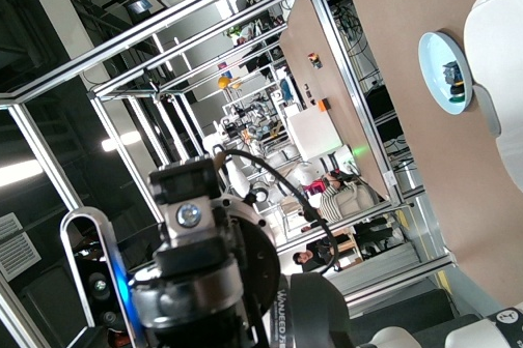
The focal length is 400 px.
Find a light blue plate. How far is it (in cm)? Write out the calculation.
Pixel: (438, 49)
Opposite edges: (432, 32), (459, 112)
Span in pixels = sqrt((459 - 432)^2 + (112 - 32)^2) = 84 px
Physical span ≈ 17.1 cm
Distance from the camera = focal length * physical span / span in pixels = 400 * 17.1 / 84 = 81.4 cm
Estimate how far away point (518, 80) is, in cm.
38.0
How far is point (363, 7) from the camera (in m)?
1.17
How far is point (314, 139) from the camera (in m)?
2.74
